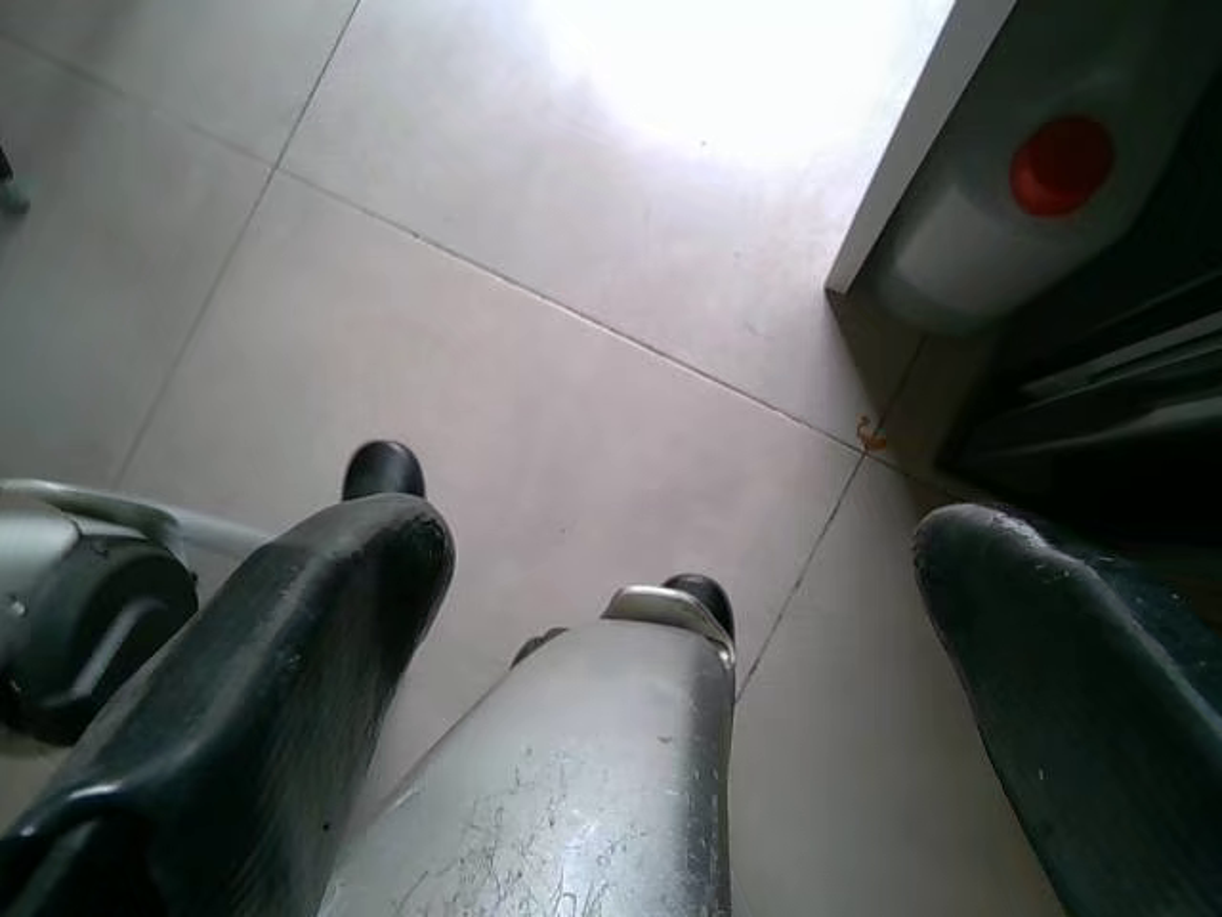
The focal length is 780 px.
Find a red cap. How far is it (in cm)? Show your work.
Pixel: (1039, 193)
Edge pixels: (1031, 135), (1091, 196)
Size in the image = √((1091 - 1031)² + (196 - 135)²) = 86 px
True size ≈ 4.8 cm
Distance = focal length · true size / size in the image = 780 · 4.8 / 86 = 43.5 cm
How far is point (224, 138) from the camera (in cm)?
71.5
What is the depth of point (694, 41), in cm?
66.4
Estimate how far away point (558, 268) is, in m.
0.677
